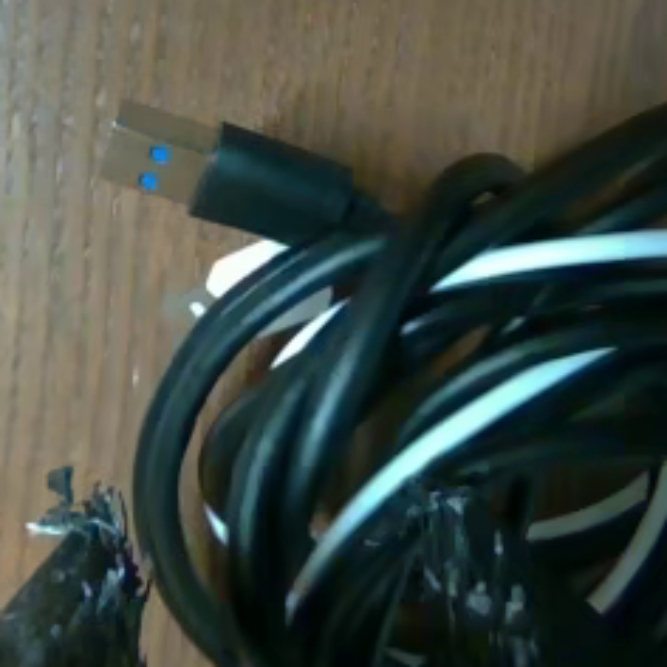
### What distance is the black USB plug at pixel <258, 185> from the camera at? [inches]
Around 5.2 inches.

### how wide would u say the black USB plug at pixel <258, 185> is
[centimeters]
Around 1.4 centimeters.

